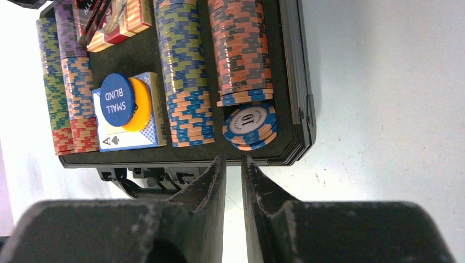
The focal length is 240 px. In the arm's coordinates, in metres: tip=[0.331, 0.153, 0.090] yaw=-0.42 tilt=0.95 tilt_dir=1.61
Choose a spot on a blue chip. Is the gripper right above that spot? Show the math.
Blue chip: at (117, 90)
Spot straight below the gripper: (278, 146)
Error right in the picture ≈ -0.123 m
Error up in the picture ≈ 0.050 m
Picture right, in the arm's axes = (cos(yaw), sin(yaw)) = (cos(-0.42), sin(-0.42)) = (0.913, -0.408)
Picture up, in the arm's axes = (-sin(yaw), cos(yaw)) = (0.408, 0.913)
Move = error right × picture right + error up × picture up = -0.123 × (0.913, -0.408) + 0.050 × (0.408, 0.913) = (-0.092, 0.096) m
Goal = tip + move = (0.331, 0.153) + (-0.092, 0.096) = (0.239, 0.249) m
Length of the move = √((-0.092)² + 0.096²) = 0.133 m
Lined up (within 0.02 m)? 0.133 ≥ 0.02, so no
